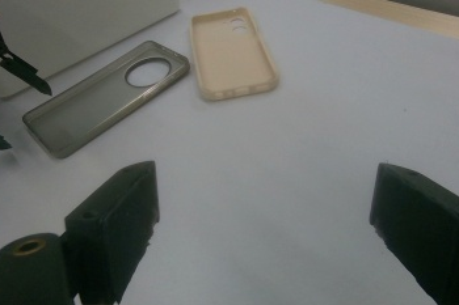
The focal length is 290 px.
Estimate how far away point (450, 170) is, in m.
0.212
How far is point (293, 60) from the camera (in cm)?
31.5
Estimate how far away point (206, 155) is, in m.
0.243
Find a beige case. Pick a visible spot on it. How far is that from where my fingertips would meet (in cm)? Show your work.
Where the fingertips would meet: at (260, 173), depth ≈ 11.2 cm
Beige case: at (234, 62), depth ≈ 32.1 cm
Forward = object depth - fingertip depth = 32.1 - 11.2 = 20.9 cm
Right of the fingertips ≈ -1.4 cm
Down from the fingertips ≈ -11.4 cm
Distance = √(forward² + right² + down²) = √(20.9² + (-1.4)² + (-11.4)²) = 23.8 cm
